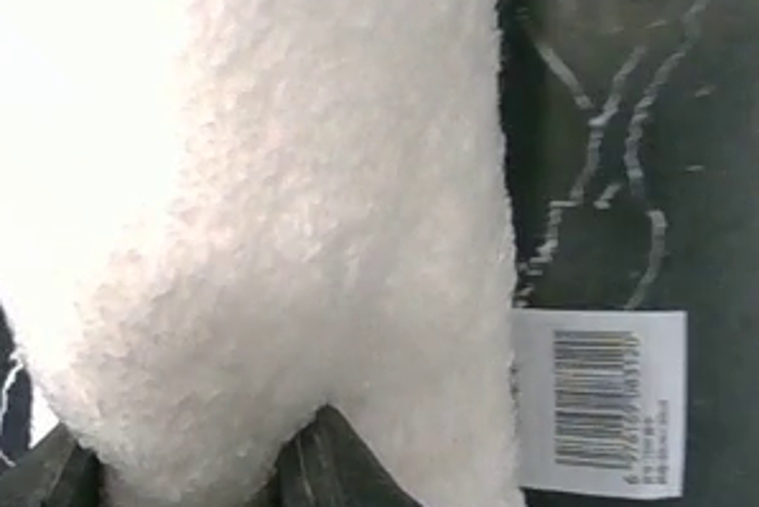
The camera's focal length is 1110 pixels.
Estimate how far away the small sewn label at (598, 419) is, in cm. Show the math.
Actual size ≈ 3.0 cm
Endpoints: (598, 312), (598, 495)
Size in the image = 495 − 312 = 183 px
Distance = focal length × actual size ÷ size in the image = 1110 × 3.0 ÷ 183 = 18.2 cm
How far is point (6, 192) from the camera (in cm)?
11.3
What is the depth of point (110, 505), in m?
0.120
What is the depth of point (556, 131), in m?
0.170
